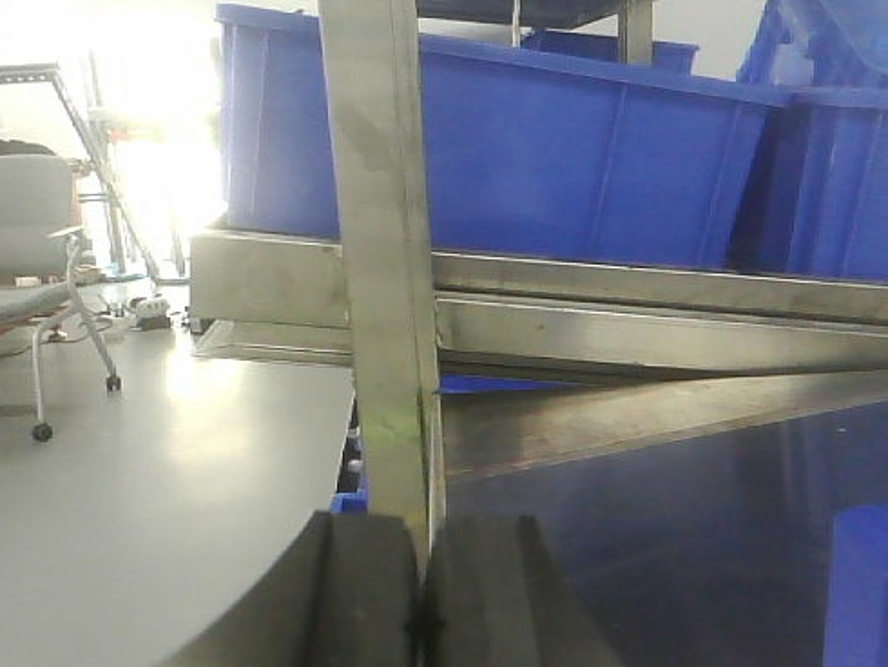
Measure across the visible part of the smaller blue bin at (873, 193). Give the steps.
Actual span ≈ 14.7 cm
Endpoints: (867, 280), (881, 90)
Apparent span = sqrt((881 - 867)^2 + (280 - 90)^2) = 191 px
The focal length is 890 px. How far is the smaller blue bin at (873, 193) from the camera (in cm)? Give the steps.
Depth = focal length * actual span / apparent span = 890 * 14.7 / 191 = 68.5 cm
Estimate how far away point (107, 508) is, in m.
2.139
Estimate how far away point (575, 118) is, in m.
0.728
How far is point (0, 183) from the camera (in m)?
2.837
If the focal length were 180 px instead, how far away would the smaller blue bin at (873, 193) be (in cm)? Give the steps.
Depth = focal length * actual span / apparent span = 180 * 14.7 / 191 = 13.9 cm
